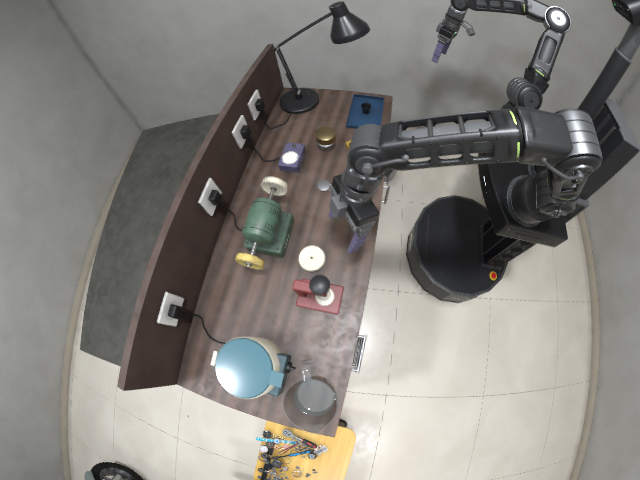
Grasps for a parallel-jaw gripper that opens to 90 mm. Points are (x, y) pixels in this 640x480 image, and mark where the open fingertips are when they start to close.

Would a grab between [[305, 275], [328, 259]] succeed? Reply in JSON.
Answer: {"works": true}

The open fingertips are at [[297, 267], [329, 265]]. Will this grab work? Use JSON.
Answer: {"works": true}

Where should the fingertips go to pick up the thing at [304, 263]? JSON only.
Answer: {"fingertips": [[297, 266], [327, 255]]}

